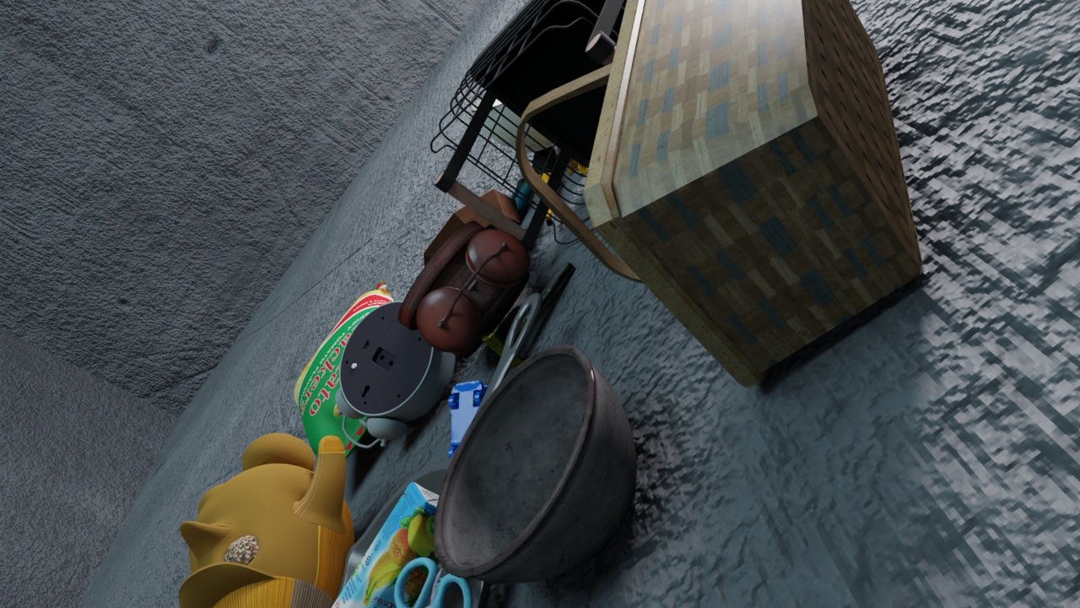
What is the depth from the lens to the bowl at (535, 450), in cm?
45.7
